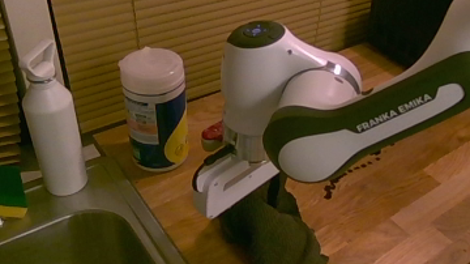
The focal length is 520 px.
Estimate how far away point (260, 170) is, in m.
0.746
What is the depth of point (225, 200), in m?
0.715
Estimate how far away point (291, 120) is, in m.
0.555
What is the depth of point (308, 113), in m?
0.555
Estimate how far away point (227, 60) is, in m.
0.624
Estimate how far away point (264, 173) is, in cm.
75.7
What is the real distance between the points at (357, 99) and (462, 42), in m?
0.120
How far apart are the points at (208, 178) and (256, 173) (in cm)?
8.7
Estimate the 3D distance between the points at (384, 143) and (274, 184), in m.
0.317
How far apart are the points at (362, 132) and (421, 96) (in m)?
0.072
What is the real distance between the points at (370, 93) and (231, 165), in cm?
24.2
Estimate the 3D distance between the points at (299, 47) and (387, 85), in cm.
13.7
